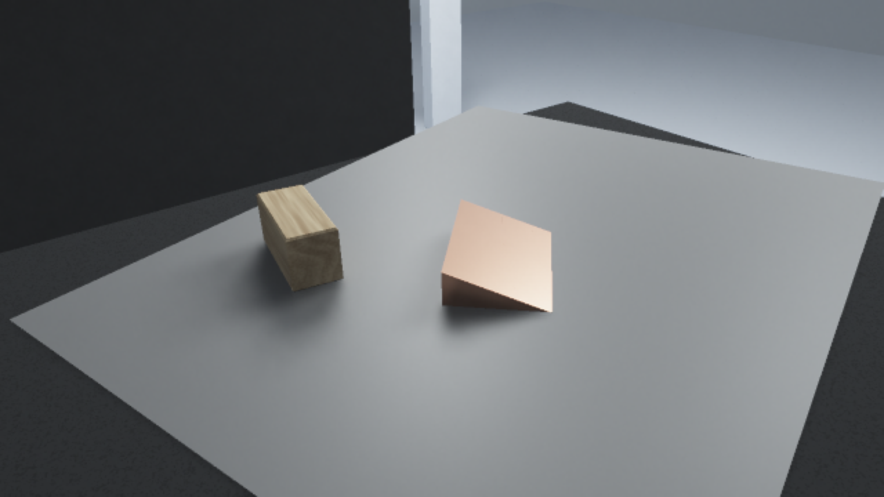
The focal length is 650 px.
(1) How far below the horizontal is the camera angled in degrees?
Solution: around 29°
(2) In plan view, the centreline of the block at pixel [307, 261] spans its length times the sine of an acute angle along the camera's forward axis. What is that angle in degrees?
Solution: around 63°
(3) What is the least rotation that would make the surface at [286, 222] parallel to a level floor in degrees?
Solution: around 1°
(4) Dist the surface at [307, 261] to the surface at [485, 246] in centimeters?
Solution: around 10.1 centimetres
